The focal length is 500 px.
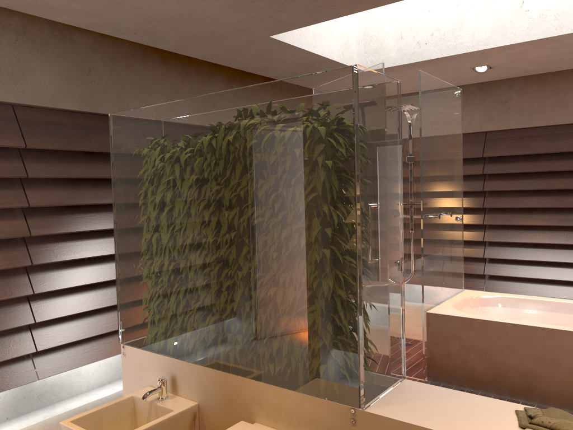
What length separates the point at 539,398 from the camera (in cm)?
311

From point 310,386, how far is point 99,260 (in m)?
2.35

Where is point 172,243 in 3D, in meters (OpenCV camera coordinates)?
(-0.53, 0.13, 2.31)

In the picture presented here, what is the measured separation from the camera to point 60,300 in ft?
11.2

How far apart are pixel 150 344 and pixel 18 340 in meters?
1.29

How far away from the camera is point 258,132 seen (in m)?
1.96

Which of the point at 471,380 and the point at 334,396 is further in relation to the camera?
the point at 471,380

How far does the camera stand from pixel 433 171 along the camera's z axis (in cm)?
367

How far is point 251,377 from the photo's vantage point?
206cm

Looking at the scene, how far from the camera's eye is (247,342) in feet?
6.76

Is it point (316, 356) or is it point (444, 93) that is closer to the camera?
point (316, 356)

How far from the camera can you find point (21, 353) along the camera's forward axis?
3.16 meters

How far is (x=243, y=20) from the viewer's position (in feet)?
10.6

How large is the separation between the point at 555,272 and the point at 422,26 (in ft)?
9.55

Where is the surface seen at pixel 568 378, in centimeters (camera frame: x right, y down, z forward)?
(171, 99, 301)

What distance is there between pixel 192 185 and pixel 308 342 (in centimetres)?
86

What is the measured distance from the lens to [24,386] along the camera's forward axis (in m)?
3.35

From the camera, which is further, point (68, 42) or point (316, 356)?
point (68, 42)

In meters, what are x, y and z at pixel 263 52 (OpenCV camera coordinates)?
(-0.18, -1.30, 3.99)

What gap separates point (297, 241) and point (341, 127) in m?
0.45

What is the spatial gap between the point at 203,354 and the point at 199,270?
378mm

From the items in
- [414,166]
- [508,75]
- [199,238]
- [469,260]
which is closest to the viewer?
[199,238]

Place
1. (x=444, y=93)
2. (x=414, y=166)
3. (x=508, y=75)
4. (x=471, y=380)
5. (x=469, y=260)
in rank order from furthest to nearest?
(x=469, y=260) > (x=508, y=75) > (x=414, y=166) > (x=444, y=93) > (x=471, y=380)
